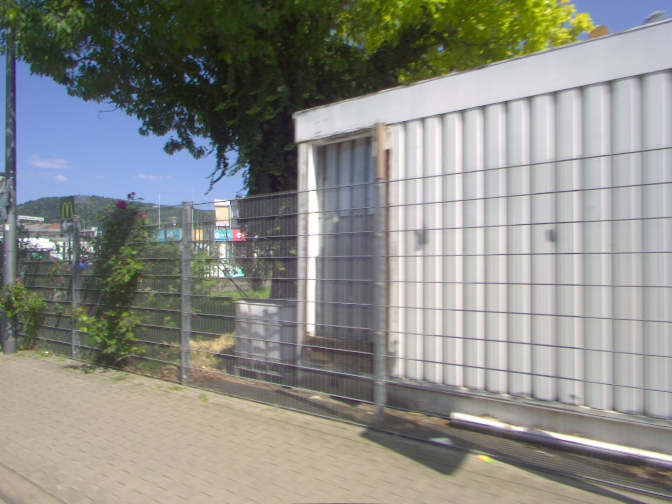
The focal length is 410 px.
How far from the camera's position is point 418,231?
3774 mm

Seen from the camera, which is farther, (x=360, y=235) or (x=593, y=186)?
(x=360, y=235)

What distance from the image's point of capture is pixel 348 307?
4.37 meters

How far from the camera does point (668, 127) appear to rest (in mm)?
2897

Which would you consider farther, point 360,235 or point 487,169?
point 360,235

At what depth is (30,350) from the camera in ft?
22.1

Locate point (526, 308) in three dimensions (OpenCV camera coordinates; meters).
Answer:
(1.53, 0.44, 3.29)

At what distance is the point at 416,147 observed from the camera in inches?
154

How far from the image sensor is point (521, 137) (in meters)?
3.43

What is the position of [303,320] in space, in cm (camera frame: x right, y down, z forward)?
(-36, 72, 451)

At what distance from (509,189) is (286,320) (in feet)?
8.94

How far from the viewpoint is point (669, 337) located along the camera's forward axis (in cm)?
284

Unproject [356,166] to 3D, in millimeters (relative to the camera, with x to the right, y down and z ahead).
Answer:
(224, -883, 4448)

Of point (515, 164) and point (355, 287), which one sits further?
point (355, 287)

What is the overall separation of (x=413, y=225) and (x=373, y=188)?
62 cm

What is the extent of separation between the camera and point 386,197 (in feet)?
11.8

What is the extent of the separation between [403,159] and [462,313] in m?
1.50

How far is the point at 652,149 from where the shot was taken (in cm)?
296

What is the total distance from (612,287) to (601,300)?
0.12 meters

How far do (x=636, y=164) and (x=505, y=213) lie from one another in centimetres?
93

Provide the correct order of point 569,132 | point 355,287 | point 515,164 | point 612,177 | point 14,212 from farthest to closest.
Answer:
point 14,212 → point 355,287 → point 515,164 → point 569,132 → point 612,177

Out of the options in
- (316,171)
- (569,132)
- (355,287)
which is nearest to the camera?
(569,132)

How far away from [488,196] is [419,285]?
958 millimetres
